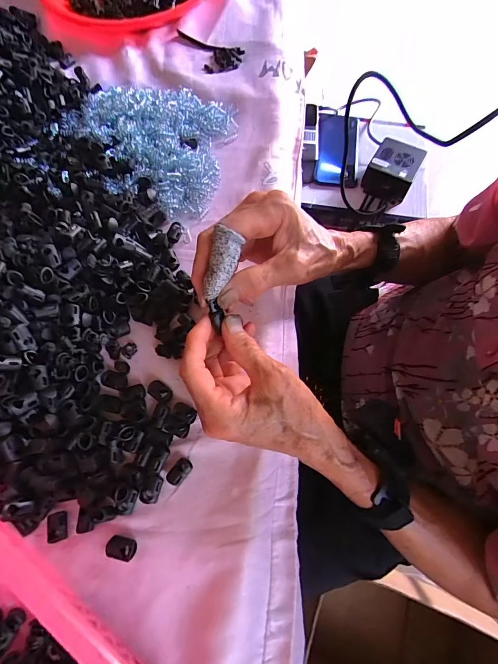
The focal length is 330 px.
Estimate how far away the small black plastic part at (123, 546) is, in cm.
23.9
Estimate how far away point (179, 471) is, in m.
0.251
